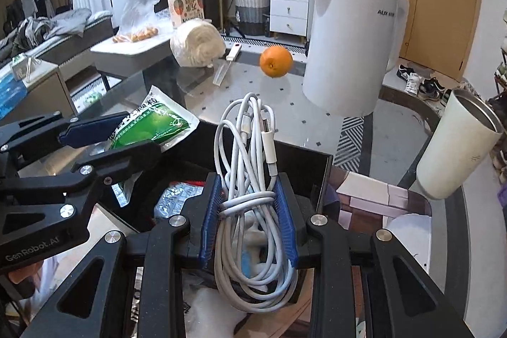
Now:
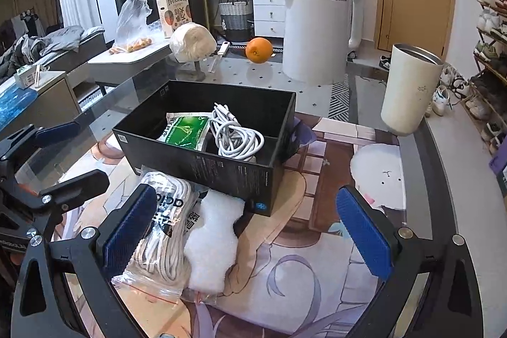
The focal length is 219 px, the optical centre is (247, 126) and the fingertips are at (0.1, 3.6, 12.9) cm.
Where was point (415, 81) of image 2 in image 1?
[470, 148]
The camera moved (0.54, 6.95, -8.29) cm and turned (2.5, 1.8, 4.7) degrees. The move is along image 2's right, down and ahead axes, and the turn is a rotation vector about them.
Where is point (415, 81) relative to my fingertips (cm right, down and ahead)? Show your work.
Match in image 1: (470, 148)
Lens distortion: too large to triangulate
Estimated depth ≈ 22.2 cm
Right of the camera ≈ 22.2 cm
Down from the camera ≈ -5.9 cm
From the fingertips = (right, down, depth) - fingertips = (22.2, -5.9, 22.2) - (0.1, 3.6, 12.9) = (22.1, -9.5, 9.3) cm
Between the fingers? no
